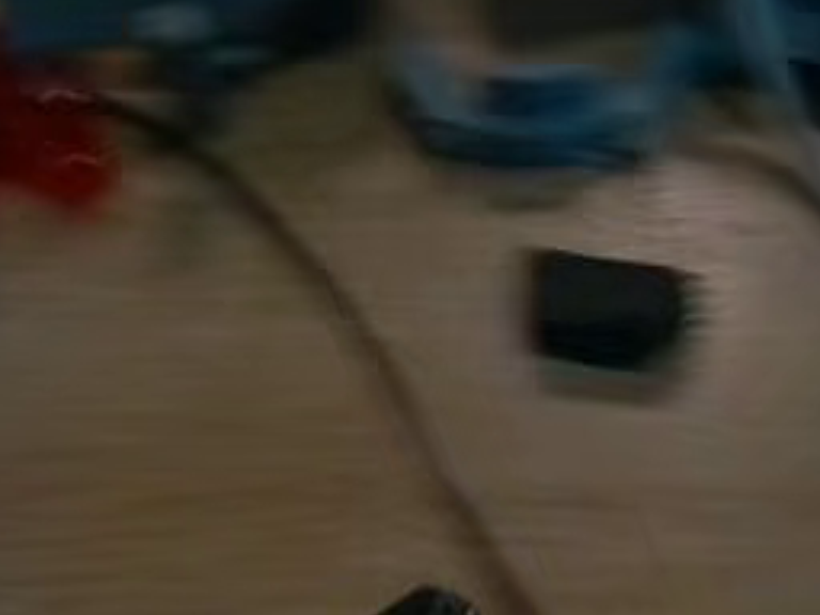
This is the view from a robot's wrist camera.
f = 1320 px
> How much jaw opening does the small black scrap require? Report lengths in millimetres. Digits only.
20
> Please estimate the real-world length of the small black scrap, taking its longest visible dimension. Report lengths in millimetres. Digits only.
31
